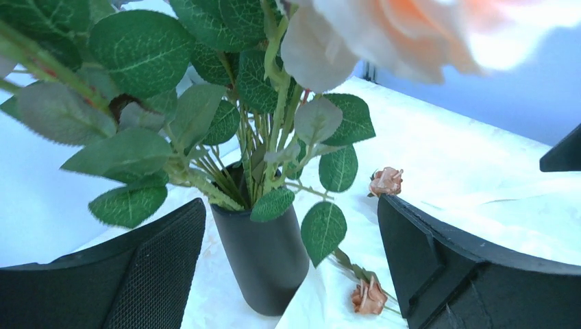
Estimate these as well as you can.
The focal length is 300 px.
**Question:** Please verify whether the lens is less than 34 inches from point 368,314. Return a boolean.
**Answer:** True

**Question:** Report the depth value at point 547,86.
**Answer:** Approximately 57.4 centimetres.

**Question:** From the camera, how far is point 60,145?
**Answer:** Approximately 42.2 centimetres.

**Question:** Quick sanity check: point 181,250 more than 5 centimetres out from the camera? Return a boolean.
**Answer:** True

